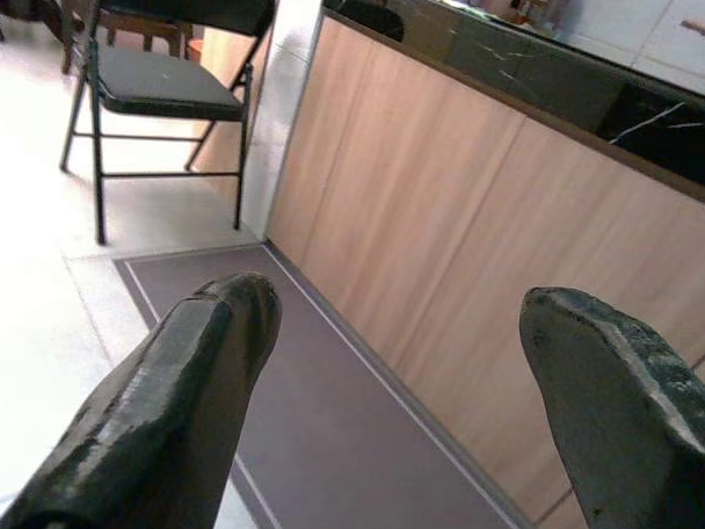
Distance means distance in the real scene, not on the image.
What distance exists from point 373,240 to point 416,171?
225mm

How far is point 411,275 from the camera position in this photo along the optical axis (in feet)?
3.746

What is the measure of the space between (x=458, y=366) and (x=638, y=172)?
0.541 meters

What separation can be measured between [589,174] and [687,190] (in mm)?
150

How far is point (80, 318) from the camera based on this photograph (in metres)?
1.063

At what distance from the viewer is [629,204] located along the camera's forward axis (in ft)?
2.623

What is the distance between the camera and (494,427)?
102.8 centimetres

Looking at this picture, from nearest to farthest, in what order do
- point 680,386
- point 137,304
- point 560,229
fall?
point 680,386 → point 560,229 → point 137,304

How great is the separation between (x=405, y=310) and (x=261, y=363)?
108.5cm

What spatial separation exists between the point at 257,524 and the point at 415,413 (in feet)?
1.495

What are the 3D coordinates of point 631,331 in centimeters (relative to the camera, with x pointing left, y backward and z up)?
(-4.4, -7.3, -1.1)

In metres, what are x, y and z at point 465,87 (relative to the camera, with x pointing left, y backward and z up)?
(-0.234, -0.964, 0.366)

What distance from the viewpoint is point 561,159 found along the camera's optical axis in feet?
2.814

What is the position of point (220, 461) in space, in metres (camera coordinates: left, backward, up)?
(0.020, -0.073, -0.030)

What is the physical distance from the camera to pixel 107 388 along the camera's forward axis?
62mm

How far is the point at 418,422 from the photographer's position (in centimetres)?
111.5

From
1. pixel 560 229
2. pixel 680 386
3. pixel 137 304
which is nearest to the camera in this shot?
pixel 680 386

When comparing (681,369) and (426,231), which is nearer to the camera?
(681,369)

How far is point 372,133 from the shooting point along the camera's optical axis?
45.91 inches

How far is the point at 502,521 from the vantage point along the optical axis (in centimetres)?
96.2

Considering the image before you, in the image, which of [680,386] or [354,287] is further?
[354,287]

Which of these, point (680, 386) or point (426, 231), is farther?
point (426, 231)

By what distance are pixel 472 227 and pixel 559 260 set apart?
19.1 centimetres
